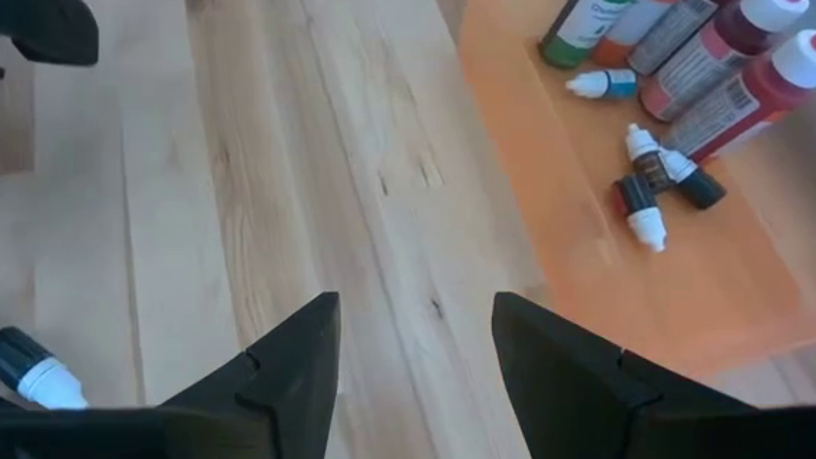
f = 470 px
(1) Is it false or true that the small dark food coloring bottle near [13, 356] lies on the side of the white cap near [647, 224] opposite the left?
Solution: false
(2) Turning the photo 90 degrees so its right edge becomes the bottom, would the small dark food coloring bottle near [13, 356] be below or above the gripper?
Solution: above
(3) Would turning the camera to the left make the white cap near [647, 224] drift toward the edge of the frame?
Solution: yes
